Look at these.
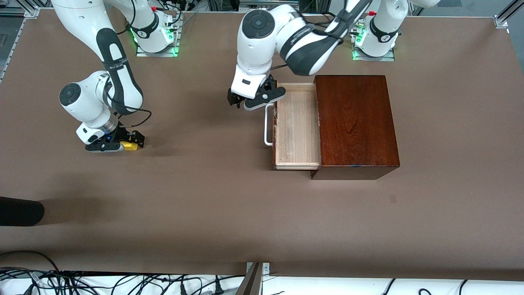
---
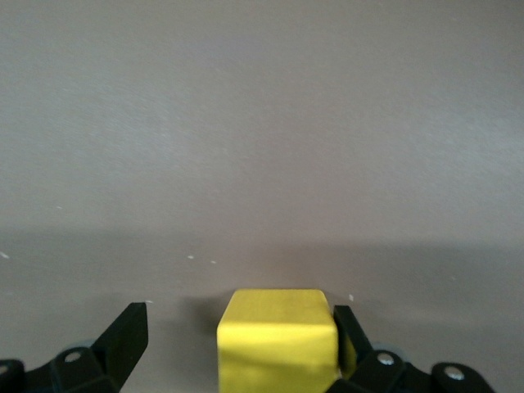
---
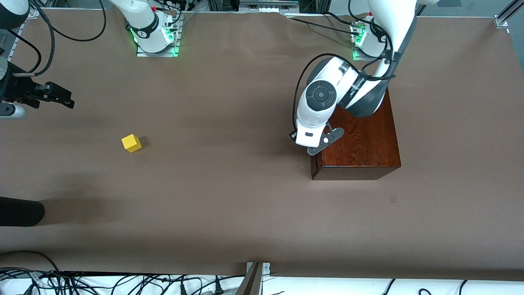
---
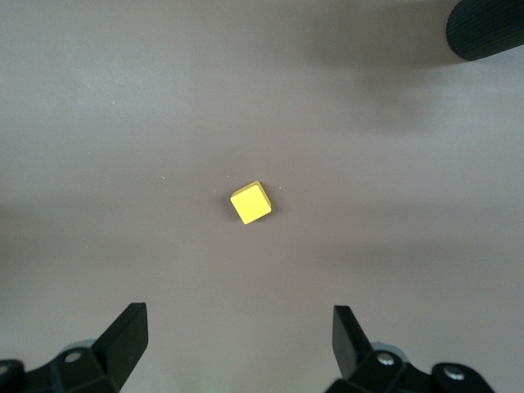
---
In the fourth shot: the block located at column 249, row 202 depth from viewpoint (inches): 19.6
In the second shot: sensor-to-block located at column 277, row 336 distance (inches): 4.9
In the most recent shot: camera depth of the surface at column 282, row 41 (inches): 19.5
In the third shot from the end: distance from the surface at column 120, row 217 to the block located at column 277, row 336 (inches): 4.3
